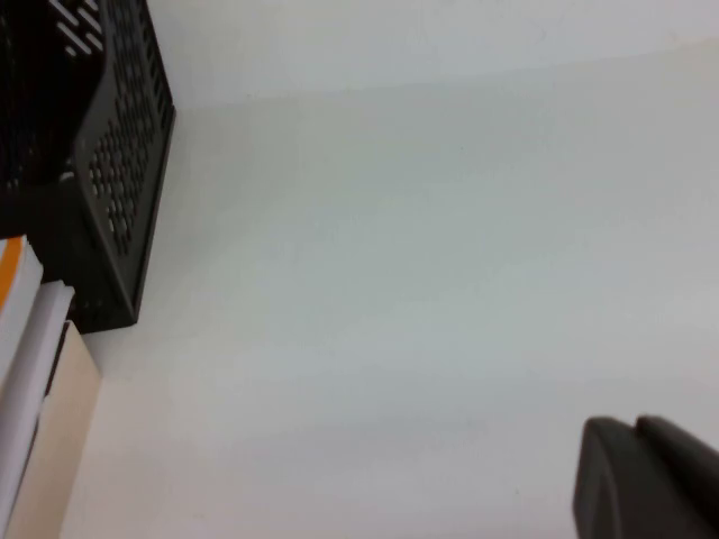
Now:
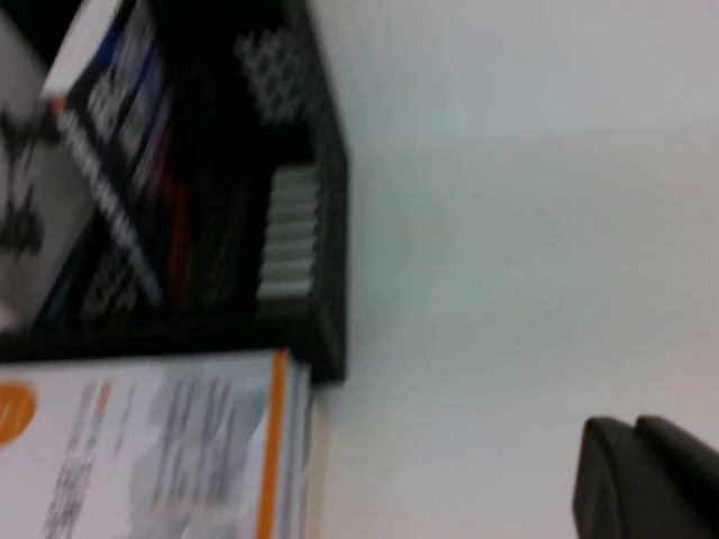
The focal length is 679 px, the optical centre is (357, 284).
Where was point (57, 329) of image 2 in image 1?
out of view
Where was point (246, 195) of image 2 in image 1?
[35, 146]
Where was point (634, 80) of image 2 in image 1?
[471, 32]
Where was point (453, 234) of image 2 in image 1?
[283, 175]
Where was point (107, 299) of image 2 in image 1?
out of view
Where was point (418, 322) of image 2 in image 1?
[236, 254]
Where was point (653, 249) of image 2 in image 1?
[502, 176]
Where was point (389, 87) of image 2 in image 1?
[209, 28]
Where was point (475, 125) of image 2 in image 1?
[311, 82]
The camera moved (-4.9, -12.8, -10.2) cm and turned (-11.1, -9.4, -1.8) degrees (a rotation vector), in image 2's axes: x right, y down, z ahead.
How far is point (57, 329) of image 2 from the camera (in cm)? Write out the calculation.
Match in image 1: out of view, so can't triangulate
Estimated depth: about 44.4 cm
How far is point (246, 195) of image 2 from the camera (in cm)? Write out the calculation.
Match in image 1: (35, 146)
Lens distortion: small
Without the rotation = (35, 146) rotated by (11.1, 9.4, 1.8) degrees = (155, 6)
Parallax in y = 6 - 195 = -189 px
Pixels from centre = 6 - 284 = -278 px
Depth = (focal length * move down - pixels from centre * move ahead) / parallax = (679 * (-12.8) - (-278) * (-10.2)) / (-189) = (-8691.2 - 2835.6) / (-189) = -11526.8 / (-189) = 61.0 cm
